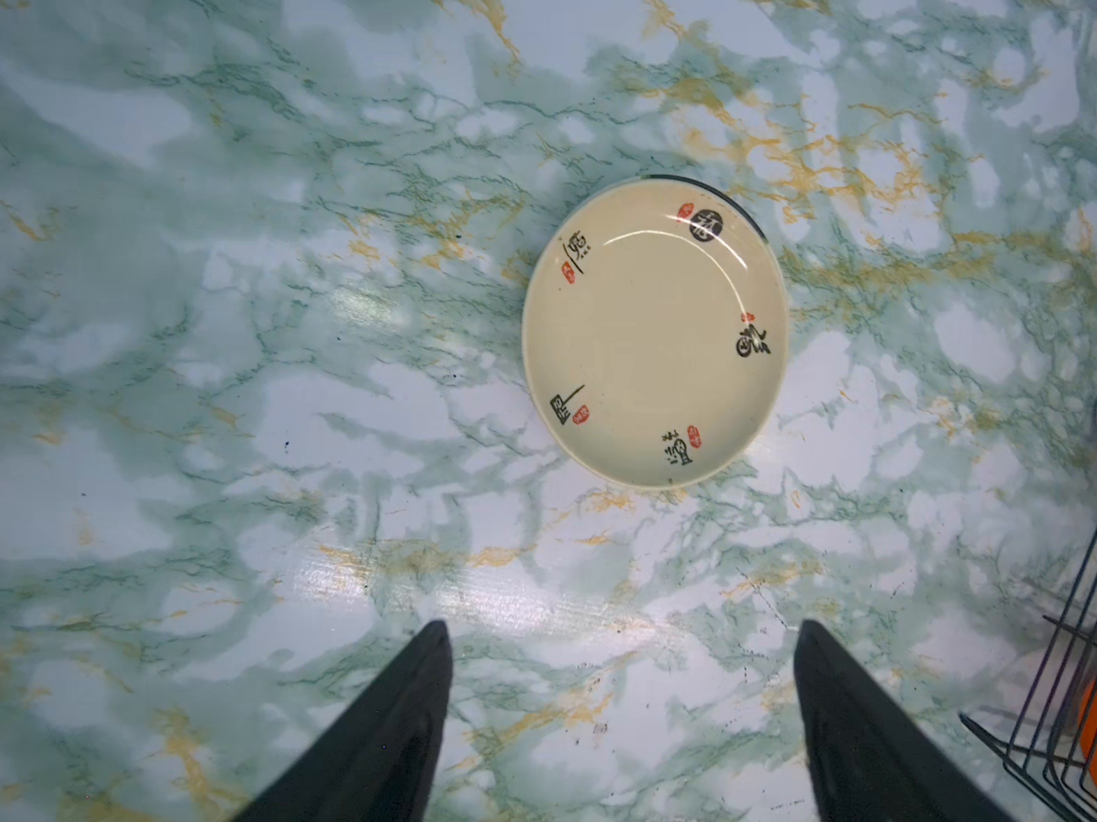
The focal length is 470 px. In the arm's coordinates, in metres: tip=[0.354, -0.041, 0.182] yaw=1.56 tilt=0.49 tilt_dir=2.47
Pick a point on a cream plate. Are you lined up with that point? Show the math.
Cream plate: pixel (652, 330)
Spot straight below the gripper: (515, 453)
Offset right in the image: about 0.075 m
Offset up in the image: about 0.062 m
Image right, in the arm's axes = (cos(yaw), sin(yaw)) = (cos(1.56), sin(1.56)) = (0.011, 1.000)
Image up, in the arm's axes = (-sin(yaw), cos(yaw)) = (-1.000, 0.011)
Move = offset right * image right + offset up * image up = 0.075 * (0.011, 1.000) + 0.062 * (-1.000, 0.011) = (-0.061, 0.076) m
Goal = tip + move = (0.354, -0.041) + (-0.061, 0.076) = (0.293, 0.035) m
Length of the move = sqrt((-0.061)^2 + 0.076^2) = 0.097 m
Lined up (within 0.02 m)? 0.097 >= 0.02, so no
